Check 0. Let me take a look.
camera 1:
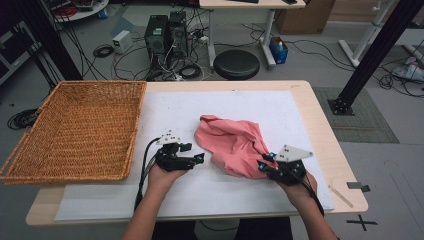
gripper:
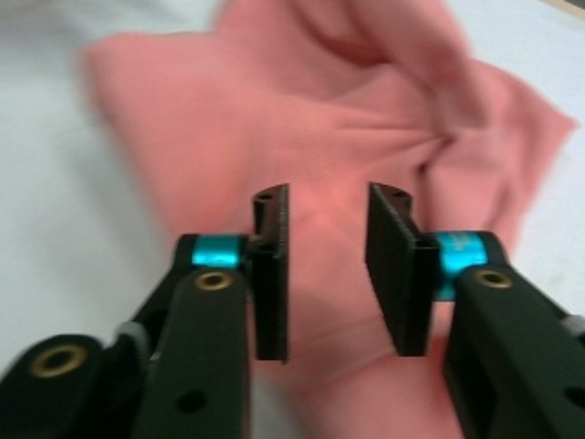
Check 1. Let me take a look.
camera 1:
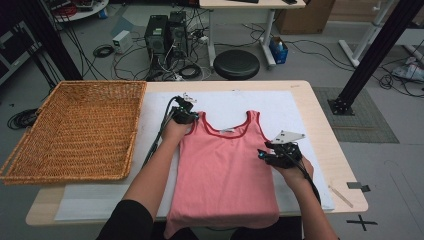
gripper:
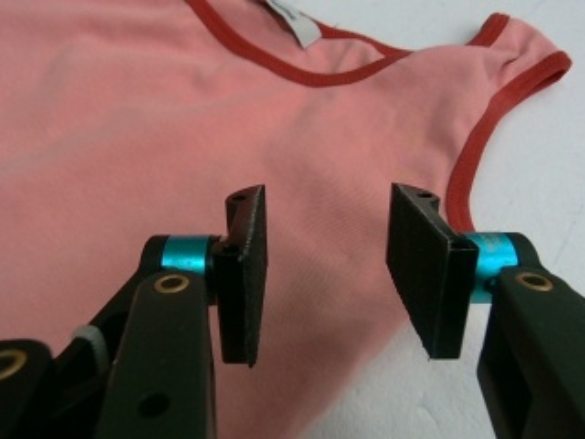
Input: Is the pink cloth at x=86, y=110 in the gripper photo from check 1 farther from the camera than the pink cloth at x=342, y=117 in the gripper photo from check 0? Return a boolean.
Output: False
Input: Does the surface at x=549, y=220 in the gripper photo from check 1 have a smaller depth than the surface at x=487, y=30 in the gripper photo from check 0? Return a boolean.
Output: True
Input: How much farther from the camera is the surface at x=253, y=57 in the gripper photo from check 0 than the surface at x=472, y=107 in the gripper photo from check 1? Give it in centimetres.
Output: 5.6 cm.
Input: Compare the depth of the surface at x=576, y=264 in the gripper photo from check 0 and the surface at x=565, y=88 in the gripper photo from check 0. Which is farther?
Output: The surface at x=565, y=88 in the gripper photo from check 0.
